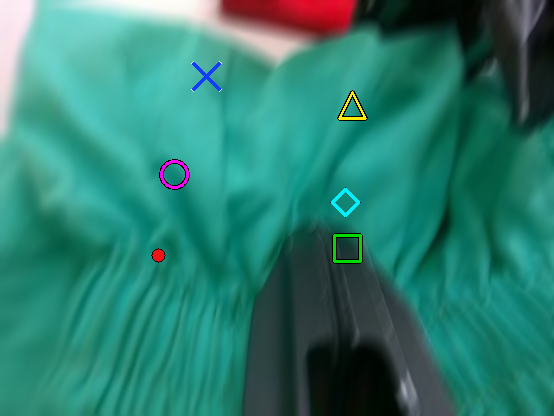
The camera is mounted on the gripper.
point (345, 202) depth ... 101 millimeters
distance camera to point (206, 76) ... 114 millimeters
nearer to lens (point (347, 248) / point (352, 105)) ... point (347, 248)
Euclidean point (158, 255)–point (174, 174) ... 22 millimeters
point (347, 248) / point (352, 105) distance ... 51 millimeters
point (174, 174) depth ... 91 millimeters
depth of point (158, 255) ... 82 millimeters
